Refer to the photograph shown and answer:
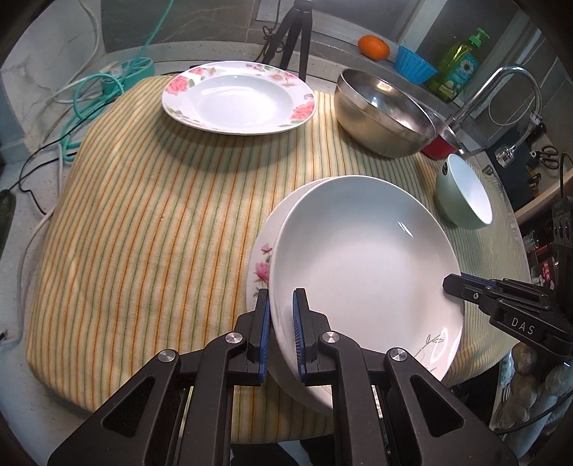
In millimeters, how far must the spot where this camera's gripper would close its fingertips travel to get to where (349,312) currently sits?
54

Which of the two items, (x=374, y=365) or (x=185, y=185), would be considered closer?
(x=374, y=365)

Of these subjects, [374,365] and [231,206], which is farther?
[231,206]

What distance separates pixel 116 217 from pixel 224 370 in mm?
167

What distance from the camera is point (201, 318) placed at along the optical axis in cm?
14.1

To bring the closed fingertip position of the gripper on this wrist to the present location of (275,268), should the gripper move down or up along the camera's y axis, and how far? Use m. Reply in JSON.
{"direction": "up", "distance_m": 0.018}

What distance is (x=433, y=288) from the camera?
0.533 ft

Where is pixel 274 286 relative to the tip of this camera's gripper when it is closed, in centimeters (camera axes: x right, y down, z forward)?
(-0.4, -1.0, -1.8)

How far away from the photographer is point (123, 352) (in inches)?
4.50

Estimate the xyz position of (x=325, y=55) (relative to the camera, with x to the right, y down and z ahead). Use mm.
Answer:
(91, -389, 346)

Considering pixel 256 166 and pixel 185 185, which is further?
pixel 256 166

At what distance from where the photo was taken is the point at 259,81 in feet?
0.81

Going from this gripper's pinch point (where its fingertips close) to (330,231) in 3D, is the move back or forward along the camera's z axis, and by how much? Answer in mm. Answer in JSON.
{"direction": "forward", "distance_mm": 29}

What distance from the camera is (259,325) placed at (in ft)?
0.28

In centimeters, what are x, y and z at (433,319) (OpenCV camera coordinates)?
(13.2, 7.1, 15.1)

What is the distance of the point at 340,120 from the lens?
0.24 metres

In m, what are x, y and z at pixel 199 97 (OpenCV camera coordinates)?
(-0.101, -0.171, 0.216)

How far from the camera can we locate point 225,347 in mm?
71

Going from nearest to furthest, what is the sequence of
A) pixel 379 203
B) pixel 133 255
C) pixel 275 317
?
pixel 275 317
pixel 133 255
pixel 379 203

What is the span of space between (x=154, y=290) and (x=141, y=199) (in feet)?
0.27

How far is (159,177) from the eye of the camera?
175mm

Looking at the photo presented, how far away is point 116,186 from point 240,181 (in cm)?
12.3

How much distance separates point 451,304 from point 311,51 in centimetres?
49.9

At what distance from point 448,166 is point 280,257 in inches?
9.65

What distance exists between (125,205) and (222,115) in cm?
14.4

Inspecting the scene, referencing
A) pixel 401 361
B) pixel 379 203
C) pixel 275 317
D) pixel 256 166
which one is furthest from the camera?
pixel 256 166

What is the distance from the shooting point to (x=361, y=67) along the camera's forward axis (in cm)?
36.0
